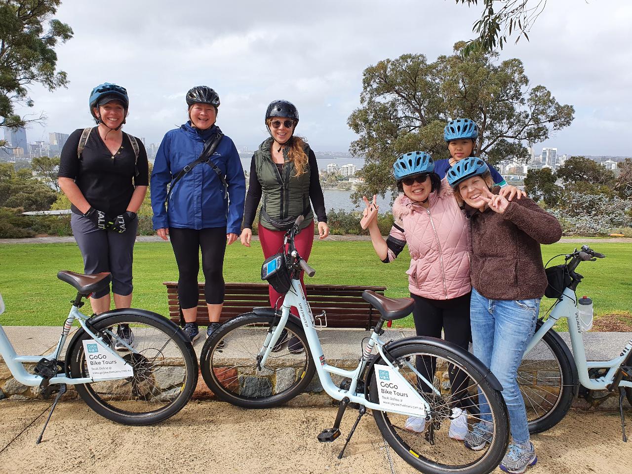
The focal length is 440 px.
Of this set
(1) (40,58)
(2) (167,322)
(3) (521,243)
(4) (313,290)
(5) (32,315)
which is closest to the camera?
(3) (521,243)

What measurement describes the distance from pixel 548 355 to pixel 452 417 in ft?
3.22

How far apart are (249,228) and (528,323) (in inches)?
76.9

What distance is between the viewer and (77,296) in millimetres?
2723

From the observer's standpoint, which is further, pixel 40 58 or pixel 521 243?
pixel 40 58

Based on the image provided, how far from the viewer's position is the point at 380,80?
19422 mm

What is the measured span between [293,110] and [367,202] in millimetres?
945

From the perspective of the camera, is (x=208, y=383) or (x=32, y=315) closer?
(x=208, y=383)

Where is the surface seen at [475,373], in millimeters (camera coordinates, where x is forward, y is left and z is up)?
(2240, -811, -690)

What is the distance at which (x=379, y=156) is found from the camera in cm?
1891

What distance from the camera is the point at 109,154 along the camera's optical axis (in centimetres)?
304

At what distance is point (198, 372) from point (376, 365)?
1265 mm

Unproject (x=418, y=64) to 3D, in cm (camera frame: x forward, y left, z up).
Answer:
(1894, -442, 738)

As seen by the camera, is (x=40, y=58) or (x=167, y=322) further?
(x=40, y=58)

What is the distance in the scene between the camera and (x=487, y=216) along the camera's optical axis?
2398mm

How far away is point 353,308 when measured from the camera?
3.68 meters

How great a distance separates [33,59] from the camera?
14117 mm

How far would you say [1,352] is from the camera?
9.20 ft

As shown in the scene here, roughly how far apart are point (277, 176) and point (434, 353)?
160 cm

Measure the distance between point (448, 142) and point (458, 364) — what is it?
1.50 metres

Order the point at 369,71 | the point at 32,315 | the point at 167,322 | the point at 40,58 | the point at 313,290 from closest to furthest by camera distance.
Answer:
the point at 167,322 → the point at 313,290 → the point at 32,315 → the point at 40,58 → the point at 369,71

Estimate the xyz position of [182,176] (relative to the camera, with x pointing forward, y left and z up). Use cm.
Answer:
(311, 94, 43)

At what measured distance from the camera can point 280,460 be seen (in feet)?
8.24
